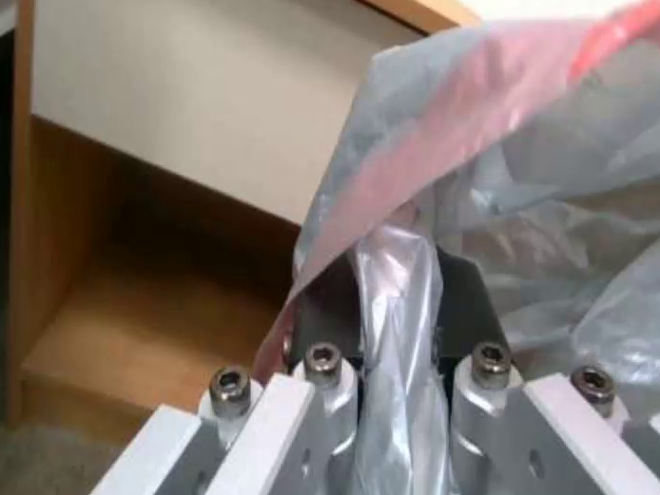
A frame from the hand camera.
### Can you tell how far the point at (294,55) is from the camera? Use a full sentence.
The distance between the camera and the point at (294,55) comes out to 34.1 cm.

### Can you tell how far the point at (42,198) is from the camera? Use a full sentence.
The distance between the camera and the point at (42,198) comes out to 41.6 cm.

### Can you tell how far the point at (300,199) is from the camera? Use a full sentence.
The distance between the camera and the point at (300,199) comes out to 38.4 cm.

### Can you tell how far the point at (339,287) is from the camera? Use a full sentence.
The distance between the camera and the point at (339,287) comes out to 11.9 cm.

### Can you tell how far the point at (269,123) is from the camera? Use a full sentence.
The distance between the camera and the point at (269,123) comes out to 36.1 cm.

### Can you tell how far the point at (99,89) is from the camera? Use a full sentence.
The distance between the camera and the point at (99,89) comes out to 35.2 cm.

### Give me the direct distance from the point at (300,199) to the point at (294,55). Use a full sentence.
The Euclidean distance from the point at (300,199) to the point at (294,55) measures 8.7 cm.

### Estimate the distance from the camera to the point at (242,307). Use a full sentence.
The point at (242,307) has a depth from the camera of 63.5 cm.

